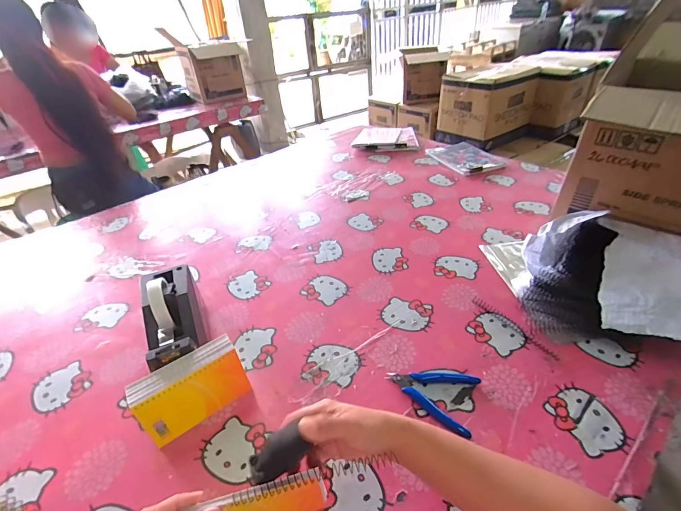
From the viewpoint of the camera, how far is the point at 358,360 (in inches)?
20.48

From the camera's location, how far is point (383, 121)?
2.517 metres

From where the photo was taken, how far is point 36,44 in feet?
4.004

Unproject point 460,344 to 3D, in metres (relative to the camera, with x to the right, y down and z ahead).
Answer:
(0.183, 0.137, 0.527)

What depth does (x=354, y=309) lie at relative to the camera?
604 millimetres

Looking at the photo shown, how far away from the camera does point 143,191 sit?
164.7cm

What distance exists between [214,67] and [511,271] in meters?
1.989

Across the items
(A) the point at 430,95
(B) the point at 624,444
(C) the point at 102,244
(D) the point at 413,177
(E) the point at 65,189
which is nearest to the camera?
(B) the point at 624,444

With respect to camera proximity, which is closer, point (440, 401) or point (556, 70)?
point (440, 401)

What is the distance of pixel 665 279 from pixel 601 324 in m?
0.113

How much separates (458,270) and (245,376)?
1.420 ft

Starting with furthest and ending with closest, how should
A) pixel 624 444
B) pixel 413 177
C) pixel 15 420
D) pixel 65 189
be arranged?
pixel 65 189 > pixel 413 177 > pixel 15 420 > pixel 624 444

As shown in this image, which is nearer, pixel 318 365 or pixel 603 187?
pixel 318 365

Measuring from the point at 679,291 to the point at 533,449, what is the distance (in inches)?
12.54

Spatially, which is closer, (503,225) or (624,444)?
(624,444)

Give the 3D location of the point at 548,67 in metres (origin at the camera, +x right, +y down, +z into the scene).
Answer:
(1.156, -1.041, 1.907)

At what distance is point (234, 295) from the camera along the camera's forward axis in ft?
2.155

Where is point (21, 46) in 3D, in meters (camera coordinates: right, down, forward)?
(-1.100, -0.721, 1.186)

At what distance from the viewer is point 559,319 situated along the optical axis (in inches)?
21.02

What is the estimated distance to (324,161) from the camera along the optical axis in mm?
1183

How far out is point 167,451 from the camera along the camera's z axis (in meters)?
0.431

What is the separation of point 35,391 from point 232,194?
0.650m

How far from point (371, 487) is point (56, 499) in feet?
1.192
